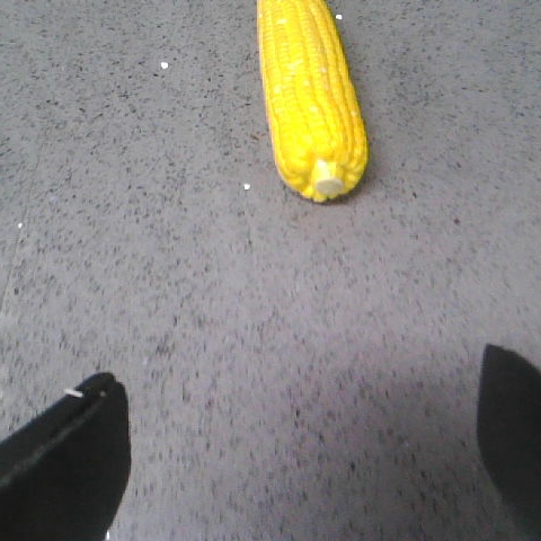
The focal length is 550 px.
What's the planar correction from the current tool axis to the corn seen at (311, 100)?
0.3 cm to the right, then 4.6 cm up.
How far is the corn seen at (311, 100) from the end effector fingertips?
20.1 cm.
